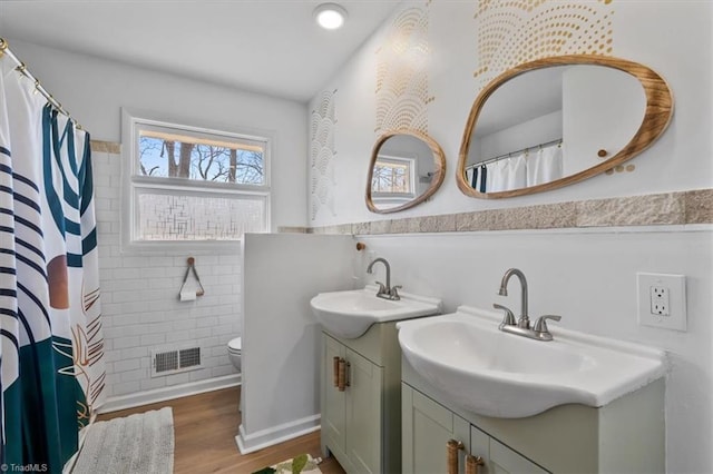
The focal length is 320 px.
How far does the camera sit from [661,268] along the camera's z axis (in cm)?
84

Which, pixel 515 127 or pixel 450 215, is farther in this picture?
pixel 450 215

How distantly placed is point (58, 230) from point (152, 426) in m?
1.35

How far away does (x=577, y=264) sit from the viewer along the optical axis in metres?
1.03

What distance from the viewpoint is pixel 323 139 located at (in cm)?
278

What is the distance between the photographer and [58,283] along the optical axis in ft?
5.23

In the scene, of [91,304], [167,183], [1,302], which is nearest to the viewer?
[1,302]

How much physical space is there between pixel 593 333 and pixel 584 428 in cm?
40

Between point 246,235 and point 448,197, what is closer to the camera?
point 448,197

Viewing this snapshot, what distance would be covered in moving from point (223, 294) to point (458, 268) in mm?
2058

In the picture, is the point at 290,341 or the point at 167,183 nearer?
the point at 290,341

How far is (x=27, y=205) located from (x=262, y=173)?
69.2 inches

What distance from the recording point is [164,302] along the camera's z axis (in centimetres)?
250

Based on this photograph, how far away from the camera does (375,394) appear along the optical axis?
135 cm

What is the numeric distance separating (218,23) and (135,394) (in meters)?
2.67

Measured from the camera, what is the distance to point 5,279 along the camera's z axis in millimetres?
1184

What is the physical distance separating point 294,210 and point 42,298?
6.31 feet

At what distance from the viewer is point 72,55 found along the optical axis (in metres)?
2.28

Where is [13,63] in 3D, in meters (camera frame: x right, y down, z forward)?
(-1.44, -0.73, 1.33)

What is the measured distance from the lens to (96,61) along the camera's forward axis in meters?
2.34

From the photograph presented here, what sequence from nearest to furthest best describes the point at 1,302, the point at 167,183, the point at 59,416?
1. the point at 1,302
2. the point at 59,416
3. the point at 167,183

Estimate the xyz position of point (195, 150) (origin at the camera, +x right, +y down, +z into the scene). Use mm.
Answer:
(-1380, -740, 2717)

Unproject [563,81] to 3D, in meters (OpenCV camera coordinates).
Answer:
(0.70, -0.53, 1.08)
